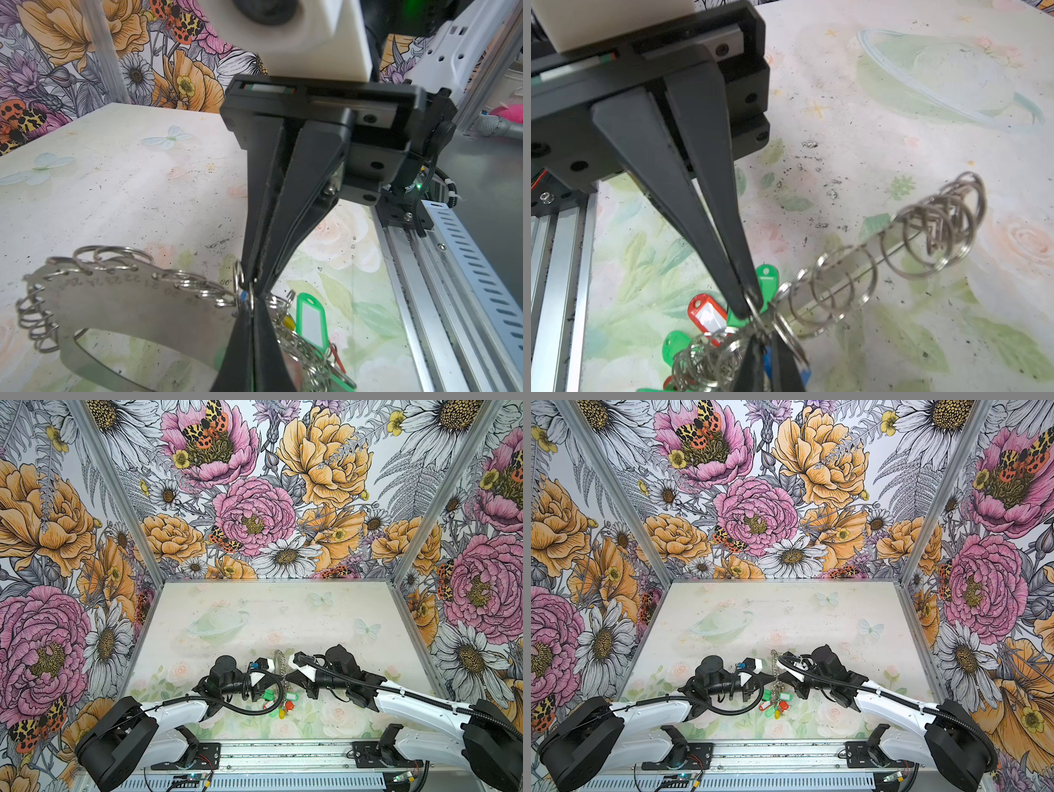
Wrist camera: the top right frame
The gripper tips — how far from the blue plastic key tag at pixel (766, 358)? Roughly is fine.
19 mm
